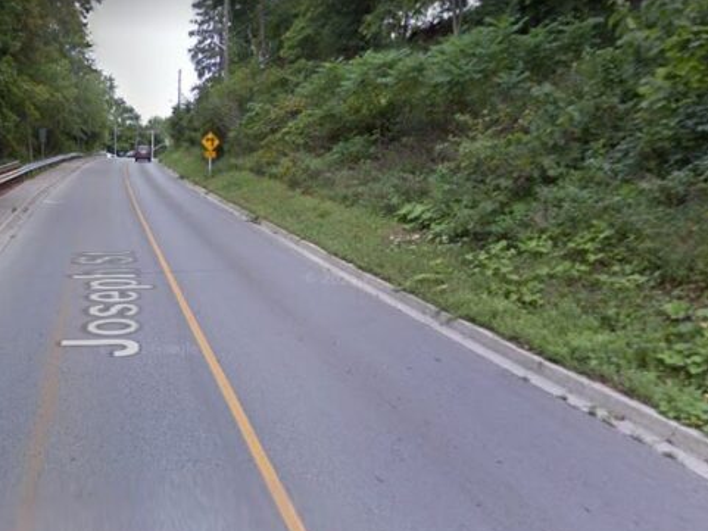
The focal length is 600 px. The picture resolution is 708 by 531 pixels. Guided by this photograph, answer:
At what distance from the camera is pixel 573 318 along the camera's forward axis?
652cm

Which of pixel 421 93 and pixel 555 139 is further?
pixel 421 93

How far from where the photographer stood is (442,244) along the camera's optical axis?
10.1m

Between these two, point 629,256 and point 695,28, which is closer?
point 629,256

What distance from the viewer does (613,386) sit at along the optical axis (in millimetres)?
5210

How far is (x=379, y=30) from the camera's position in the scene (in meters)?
19.9

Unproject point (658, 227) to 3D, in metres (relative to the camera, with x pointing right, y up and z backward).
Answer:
(3.21, 0.43, -7.49)

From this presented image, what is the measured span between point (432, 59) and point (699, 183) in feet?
27.6

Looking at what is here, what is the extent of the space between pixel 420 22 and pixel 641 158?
13229mm

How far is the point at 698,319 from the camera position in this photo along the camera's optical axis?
19.9 feet

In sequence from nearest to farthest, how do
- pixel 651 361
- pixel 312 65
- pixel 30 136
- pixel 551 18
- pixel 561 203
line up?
pixel 651 361, pixel 561 203, pixel 551 18, pixel 312 65, pixel 30 136

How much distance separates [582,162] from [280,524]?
844 centimetres

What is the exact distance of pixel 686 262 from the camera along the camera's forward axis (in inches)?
270

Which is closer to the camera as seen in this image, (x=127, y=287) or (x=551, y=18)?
(x=127, y=287)

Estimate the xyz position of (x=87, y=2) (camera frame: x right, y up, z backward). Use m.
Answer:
(-12.94, 12.86, -26.78)

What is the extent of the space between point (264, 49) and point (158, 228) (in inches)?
898

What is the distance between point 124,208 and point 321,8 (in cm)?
1142

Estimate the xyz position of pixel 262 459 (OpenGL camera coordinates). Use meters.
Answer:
(-0.59, -1.21, -3.71)

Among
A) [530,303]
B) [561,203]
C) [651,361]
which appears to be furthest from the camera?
[561,203]

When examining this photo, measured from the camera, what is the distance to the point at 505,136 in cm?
1224

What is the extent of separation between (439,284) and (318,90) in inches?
543

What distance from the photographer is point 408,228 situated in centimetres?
1163

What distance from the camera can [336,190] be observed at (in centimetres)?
1565
